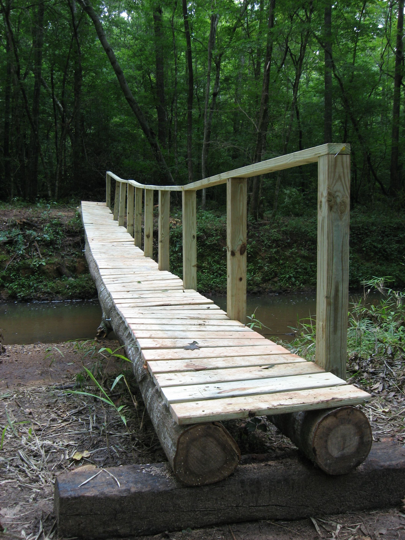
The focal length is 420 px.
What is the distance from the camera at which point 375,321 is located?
430cm

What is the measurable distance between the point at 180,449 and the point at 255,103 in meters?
13.3

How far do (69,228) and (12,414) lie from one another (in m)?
8.75

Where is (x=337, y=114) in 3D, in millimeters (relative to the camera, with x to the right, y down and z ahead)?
(4409, -5080, 13727)

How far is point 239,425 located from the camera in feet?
7.77

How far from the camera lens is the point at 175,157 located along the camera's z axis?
592 inches

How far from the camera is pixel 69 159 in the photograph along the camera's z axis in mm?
17359

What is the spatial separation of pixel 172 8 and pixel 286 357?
50.0ft

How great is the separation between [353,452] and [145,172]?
1480 centimetres

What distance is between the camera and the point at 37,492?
1.88 m

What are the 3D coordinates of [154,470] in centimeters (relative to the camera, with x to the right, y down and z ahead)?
(-20, 82, 173)

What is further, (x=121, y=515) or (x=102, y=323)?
(x=102, y=323)

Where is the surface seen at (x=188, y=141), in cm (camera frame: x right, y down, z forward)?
(-42, -399, 1308)

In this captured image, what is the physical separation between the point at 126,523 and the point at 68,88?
1738 centimetres

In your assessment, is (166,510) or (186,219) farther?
(186,219)

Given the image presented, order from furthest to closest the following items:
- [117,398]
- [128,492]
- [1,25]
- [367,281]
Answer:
[1,25]
[367,281]
[117,398]
[128,492]

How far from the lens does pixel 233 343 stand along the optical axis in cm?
259

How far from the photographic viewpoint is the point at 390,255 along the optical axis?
1195cm

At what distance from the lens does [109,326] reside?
5359 millimetres

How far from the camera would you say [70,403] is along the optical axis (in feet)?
9.32

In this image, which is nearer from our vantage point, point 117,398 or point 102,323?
point 117,398

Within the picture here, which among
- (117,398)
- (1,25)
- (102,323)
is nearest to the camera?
(117,398)

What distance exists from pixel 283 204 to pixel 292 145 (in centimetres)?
264
